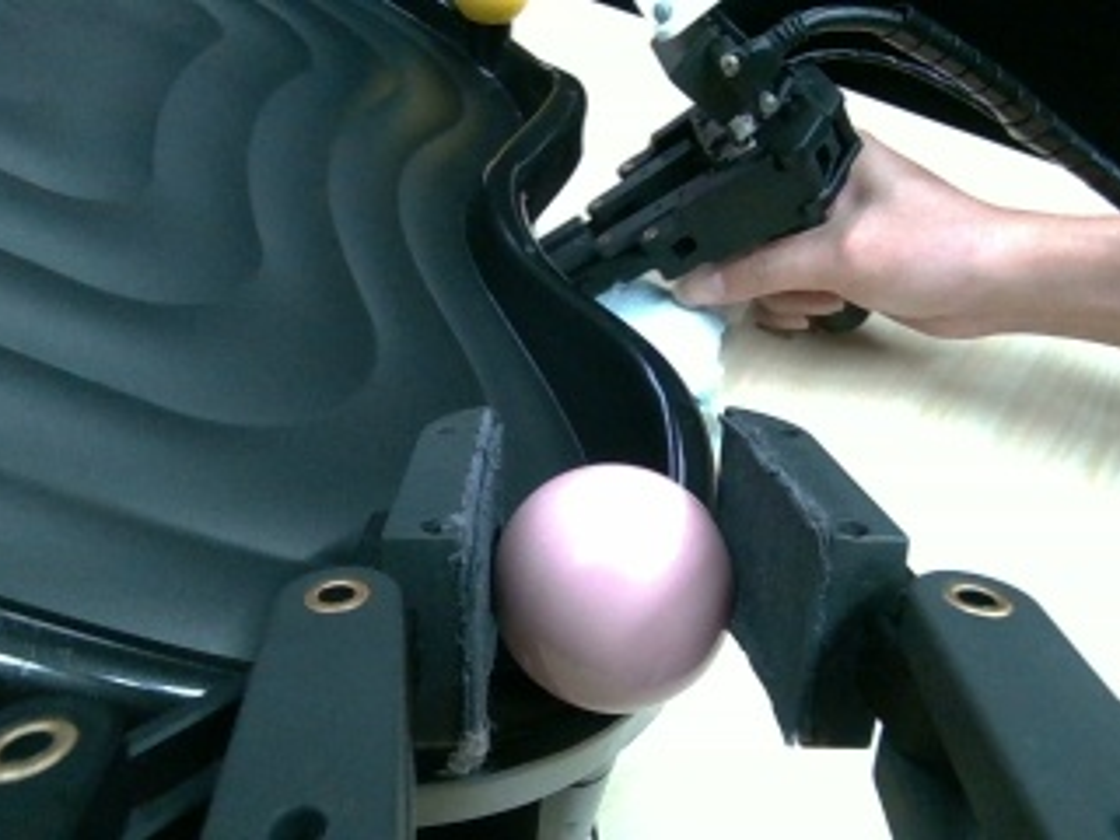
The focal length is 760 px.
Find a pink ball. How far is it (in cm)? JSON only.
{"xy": [614, 586], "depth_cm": 8.8}
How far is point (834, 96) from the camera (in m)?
0.257
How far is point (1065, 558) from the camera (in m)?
0.272
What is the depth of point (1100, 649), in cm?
24.8
